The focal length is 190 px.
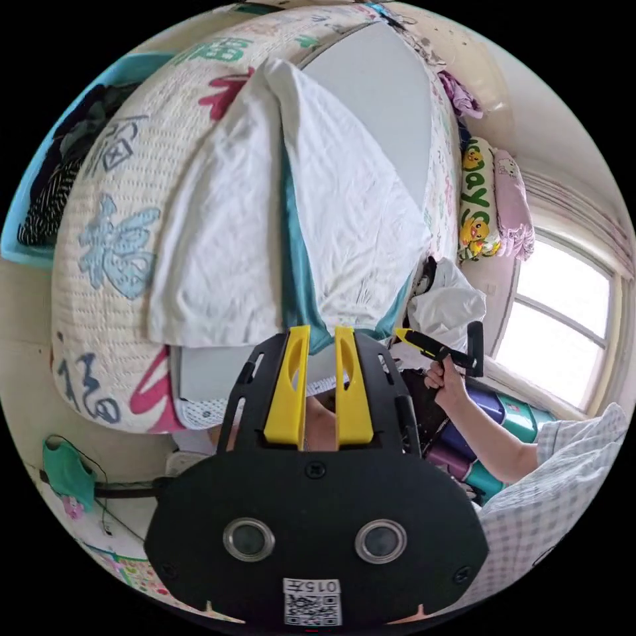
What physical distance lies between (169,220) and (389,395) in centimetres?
19.1

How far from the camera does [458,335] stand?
47.3cm

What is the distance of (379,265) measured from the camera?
0.309m

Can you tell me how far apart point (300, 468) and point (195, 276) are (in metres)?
0.152

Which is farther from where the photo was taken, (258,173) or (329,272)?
(329,272)

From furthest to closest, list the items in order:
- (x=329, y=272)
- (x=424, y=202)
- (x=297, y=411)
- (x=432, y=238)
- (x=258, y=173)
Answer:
(x=432, y=238)
(x=424, y=202)
(x=329, y=272)
(x=258, y=173)
(x=297, y=411)

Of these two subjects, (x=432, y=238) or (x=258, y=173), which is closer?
(x=258, y=173)

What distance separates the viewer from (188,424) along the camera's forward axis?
0.158 m

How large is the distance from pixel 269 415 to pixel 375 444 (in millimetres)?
42

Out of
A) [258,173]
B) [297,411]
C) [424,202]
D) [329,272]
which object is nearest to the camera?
[297,411]

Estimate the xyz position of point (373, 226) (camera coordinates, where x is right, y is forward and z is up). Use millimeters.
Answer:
(86, 264, 155)

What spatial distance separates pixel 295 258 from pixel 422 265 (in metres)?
0.519

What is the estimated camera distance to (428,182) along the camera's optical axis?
412mm

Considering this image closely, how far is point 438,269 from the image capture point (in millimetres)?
518

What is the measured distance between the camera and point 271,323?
197 millimetres

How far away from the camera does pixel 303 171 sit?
153 mm

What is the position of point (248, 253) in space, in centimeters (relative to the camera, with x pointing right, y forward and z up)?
(-6.5, 15.5, 6.5)

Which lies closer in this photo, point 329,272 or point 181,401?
point 181,401

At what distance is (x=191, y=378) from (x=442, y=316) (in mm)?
598

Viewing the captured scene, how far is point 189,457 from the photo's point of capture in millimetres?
307

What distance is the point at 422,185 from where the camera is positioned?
14.44 inches

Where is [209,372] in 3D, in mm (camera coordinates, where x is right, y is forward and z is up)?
(-110, 161, -48)

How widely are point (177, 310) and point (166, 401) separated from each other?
9.6 centimetres
